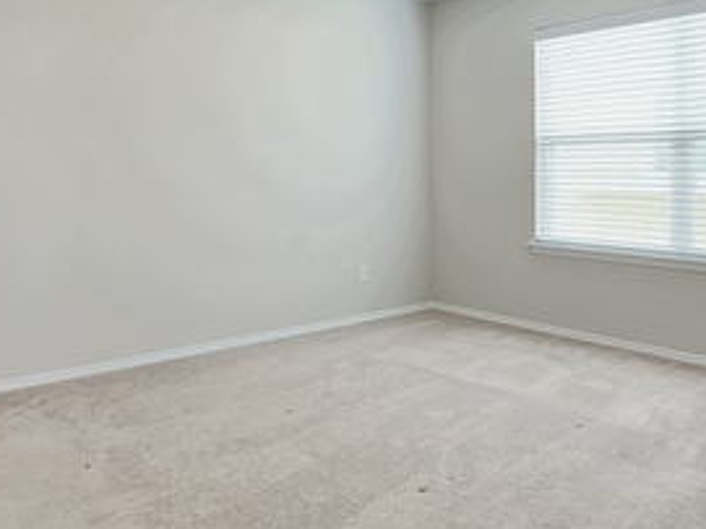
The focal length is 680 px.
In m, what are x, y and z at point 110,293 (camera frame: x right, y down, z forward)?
(-1.34, 0.15, 3.63)

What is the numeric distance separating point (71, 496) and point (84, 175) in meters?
1.74

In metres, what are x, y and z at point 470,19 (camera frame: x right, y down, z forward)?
(0.83, -1.82, 4.98)

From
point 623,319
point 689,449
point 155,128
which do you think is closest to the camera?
point 689,449

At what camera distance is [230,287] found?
4199 millimetres

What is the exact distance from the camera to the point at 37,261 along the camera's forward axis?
3323 millimetres

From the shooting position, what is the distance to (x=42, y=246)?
3.33 meters

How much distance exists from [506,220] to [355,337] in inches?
54.5

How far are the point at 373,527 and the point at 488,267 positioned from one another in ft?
10.3

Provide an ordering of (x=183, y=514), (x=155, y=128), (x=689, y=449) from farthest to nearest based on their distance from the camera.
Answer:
(x=155, y=128) > (x=689, y=449) > (x=183, y=514)

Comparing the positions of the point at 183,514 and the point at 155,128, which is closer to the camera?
the point at 183,514

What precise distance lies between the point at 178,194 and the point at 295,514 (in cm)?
213

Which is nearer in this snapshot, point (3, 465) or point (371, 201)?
point (3, 465)

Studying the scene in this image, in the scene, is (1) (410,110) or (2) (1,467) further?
(1) (410,110)

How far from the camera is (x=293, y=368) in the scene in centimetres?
384

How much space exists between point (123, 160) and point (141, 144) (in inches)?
5.6

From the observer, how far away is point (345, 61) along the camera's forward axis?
467 cm

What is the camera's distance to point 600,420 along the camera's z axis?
3275 mm

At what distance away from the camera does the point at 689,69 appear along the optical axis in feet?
13.4

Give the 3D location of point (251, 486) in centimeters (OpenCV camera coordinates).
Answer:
(-38, 75, 248)

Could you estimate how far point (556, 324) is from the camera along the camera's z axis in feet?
15.8

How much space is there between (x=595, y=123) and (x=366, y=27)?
5.41ft

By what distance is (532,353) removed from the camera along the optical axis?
4.31 meters
